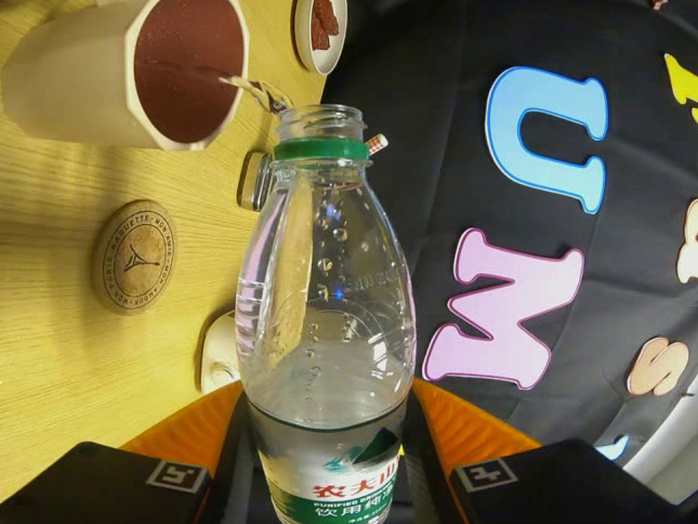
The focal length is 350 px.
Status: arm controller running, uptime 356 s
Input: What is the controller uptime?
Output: The controller uptime is 356 s.
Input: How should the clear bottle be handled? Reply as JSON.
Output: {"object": "clear bottle", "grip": "gentle, around the body", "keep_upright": true, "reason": "it is open and could spill"}
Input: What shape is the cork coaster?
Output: Round, a flat disc
Input: What's the extra depth of point (x=214, y=257) beyond point (x=102, y=133) (mm)? No need to be exact. Use a full sentence.
Output: The range offset of point (x=214, y=257) beyond point (x=102, y=133) is 267 millimetres.
Input: Are the camera and the green-and-white label seen at (x=336, y=487) more than 44 millimetres apart? Reply YES or NO.
Output: YES.
Input: Estimate the distance that separates point (x=342, y=155) and the green-and-white label seen at (x=336, y=487). (in mm) No need to be exact. Use a full sentence.
Output: From point (x=342, y=155) to the green-and-white label seen at (x=336, y=487) it is 130 millimetres.
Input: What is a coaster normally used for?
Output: Resting drinks on
